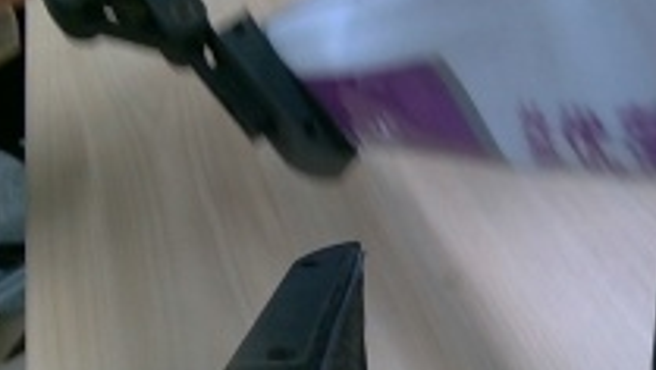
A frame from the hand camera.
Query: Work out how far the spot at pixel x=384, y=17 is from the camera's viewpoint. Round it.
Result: 13 centimeters
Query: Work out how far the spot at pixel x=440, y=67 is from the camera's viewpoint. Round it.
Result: 12 centimeters
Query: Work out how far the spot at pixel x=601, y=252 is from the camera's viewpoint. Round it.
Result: 19 centimeters
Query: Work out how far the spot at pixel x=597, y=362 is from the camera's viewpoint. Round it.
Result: 17 centimeters
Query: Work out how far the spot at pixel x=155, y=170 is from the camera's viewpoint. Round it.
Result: 31 centimeters
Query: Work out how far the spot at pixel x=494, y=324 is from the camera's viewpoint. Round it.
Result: 19 centimeters
